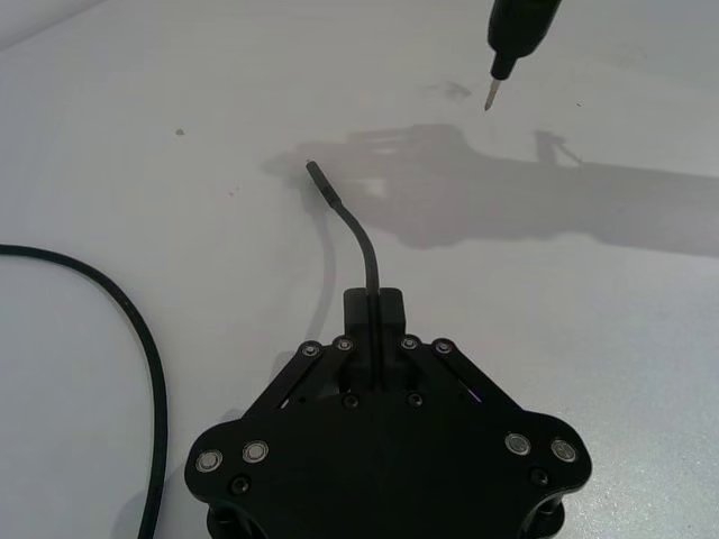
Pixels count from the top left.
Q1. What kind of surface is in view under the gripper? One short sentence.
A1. It's a plain, pale white-grey surface.

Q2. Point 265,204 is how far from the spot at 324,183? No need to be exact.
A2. approx 0.04 m

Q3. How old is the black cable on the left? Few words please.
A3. Can't tell from a photo

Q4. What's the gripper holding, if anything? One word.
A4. Cable

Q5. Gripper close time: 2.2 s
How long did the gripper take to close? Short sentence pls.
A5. The gripper took 2.2 s to close.

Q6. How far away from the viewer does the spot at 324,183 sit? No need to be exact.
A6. 0.26 m, roughly.

